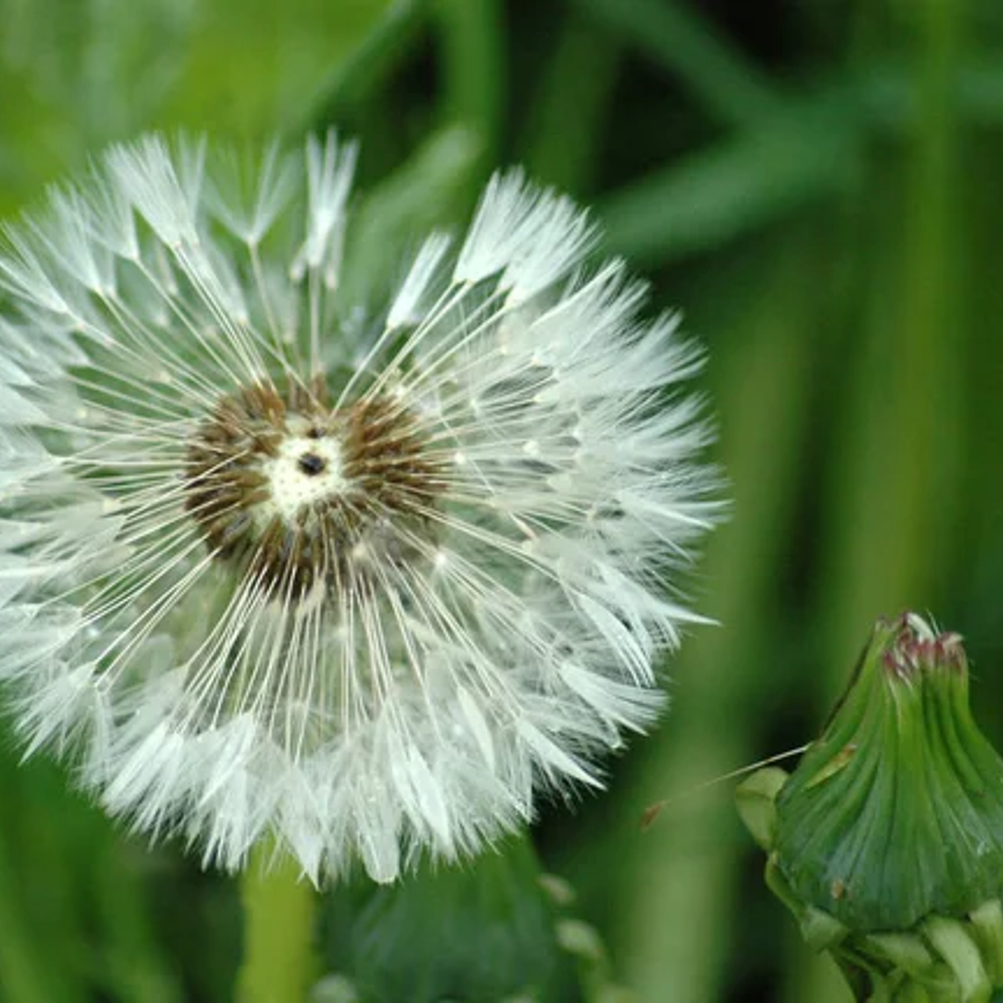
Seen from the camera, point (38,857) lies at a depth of 256 mm.
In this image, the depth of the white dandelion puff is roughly 190 mm.
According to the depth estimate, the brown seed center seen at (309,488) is 190 mm from the camera.
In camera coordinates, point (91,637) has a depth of 193 mm.
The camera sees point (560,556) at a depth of 193 mm.
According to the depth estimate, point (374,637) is 191 mm from the camera.
